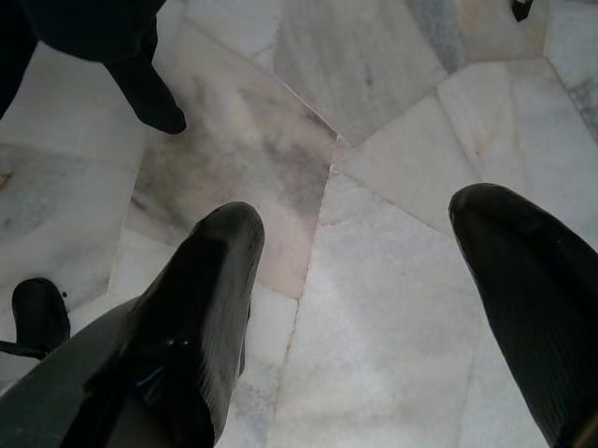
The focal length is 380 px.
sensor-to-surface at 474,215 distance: 90 mm
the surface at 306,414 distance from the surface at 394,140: 495 mm
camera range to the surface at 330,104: 672 mm
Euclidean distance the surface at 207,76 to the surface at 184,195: 210 mm
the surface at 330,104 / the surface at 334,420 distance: 542 mm
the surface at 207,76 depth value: 651 mm
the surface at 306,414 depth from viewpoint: 629 mm
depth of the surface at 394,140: 680 mm
